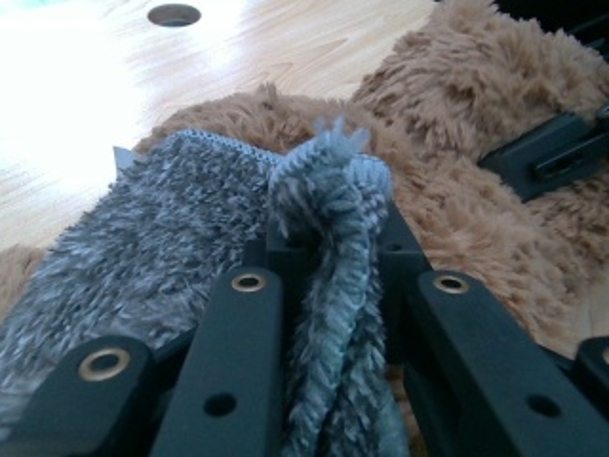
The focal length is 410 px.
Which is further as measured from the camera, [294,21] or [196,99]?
[294,21]

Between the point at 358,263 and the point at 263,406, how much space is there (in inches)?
1.42

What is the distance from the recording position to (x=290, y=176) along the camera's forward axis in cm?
8.7

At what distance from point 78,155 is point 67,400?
0.245m

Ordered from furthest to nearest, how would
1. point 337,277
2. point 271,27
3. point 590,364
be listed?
point 271,27
point 337,277
point 590,364

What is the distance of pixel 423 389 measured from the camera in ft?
0.232

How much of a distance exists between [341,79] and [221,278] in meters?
0.298

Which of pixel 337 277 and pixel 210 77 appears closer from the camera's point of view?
pixel 337 277

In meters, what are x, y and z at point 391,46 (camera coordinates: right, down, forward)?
(0.080, -0.169, 0.382)

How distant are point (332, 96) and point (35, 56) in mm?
241

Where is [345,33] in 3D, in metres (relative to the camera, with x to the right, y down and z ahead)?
(0.039, -0.187, 0.393)

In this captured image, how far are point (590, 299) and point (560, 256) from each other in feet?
0.260

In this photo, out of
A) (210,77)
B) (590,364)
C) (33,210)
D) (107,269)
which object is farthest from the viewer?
(210,77)

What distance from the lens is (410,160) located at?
0.163 meters

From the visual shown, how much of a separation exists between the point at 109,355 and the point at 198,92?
284 millimetres

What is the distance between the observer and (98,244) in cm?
11.7

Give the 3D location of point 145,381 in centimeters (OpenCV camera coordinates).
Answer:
(-2.3, 2.2, 6.0)

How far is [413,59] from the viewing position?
7.21 inches

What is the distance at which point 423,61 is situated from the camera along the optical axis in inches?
7.13

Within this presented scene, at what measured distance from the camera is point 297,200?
86mm

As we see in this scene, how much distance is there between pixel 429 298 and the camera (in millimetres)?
70

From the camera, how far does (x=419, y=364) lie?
74mm

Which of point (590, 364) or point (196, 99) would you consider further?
point (196, 99)
